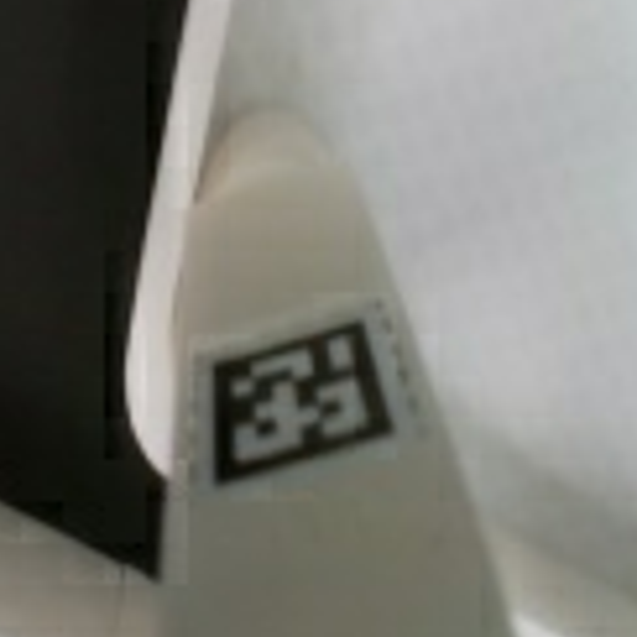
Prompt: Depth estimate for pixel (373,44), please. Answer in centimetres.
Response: 17.3 cm

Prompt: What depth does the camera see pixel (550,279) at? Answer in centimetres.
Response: 18.9 cm

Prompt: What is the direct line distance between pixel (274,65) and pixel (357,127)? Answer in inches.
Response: 0.8 in

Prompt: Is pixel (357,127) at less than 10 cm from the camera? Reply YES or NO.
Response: NO

